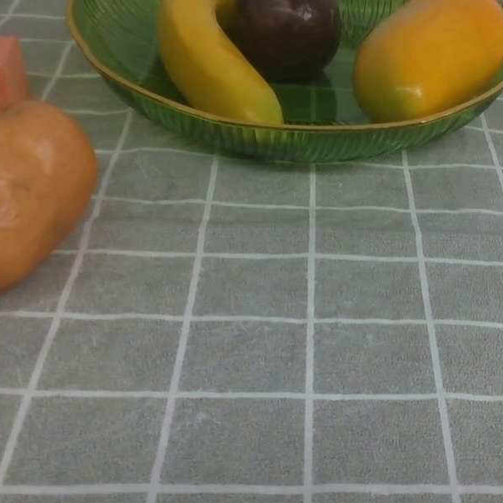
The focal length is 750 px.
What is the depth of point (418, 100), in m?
0.380
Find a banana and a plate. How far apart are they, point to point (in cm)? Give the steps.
Banana: at (214, 76), depth ≈ 37.9 cm
Plate: at (326, 134), depth ≈ 35.4 cm
Gap across the image ≈ 6.7 cm
Depth gap = 37.9 - 35.4 = 2.5 cm
Distance = sqrt(gap across the image^2 + depth gap^2) = sqrt(6.7^2 + 2.5^2) = 7.2 cm
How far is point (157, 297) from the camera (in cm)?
30.6
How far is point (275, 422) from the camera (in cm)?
26.6
